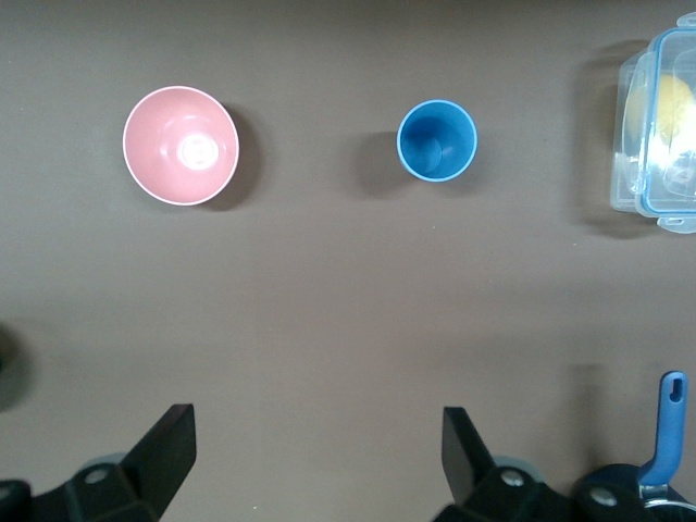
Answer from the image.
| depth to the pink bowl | 20.7 inches |
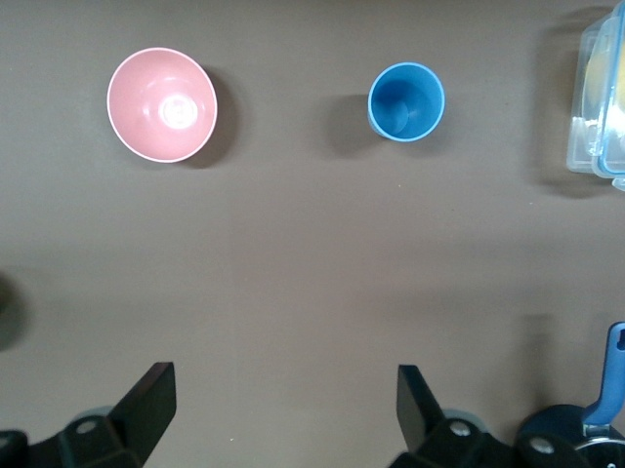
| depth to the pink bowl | 19.7 inches |
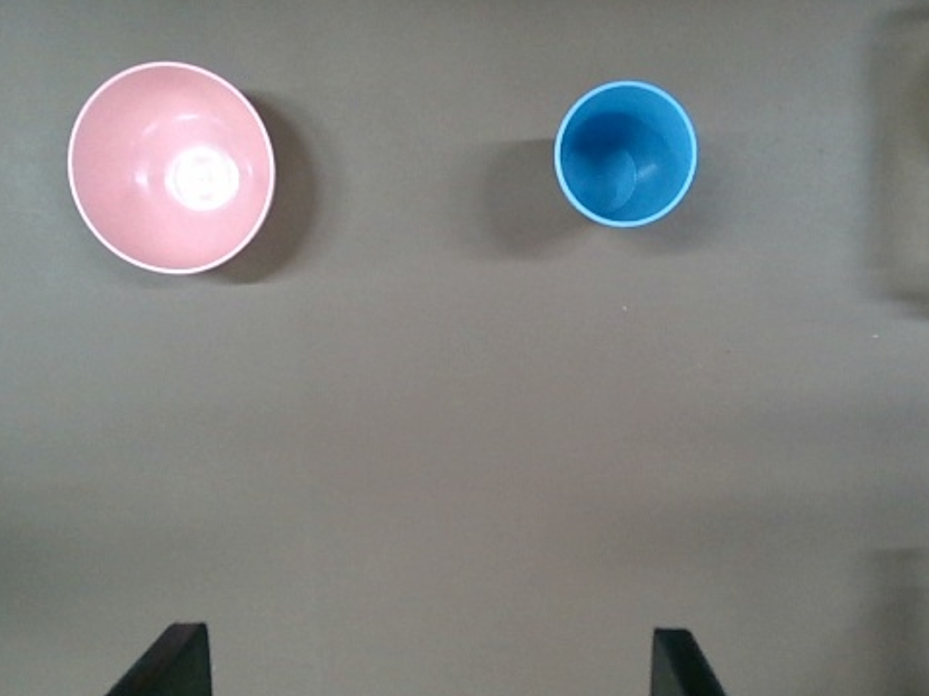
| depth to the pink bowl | 20.7 inches |
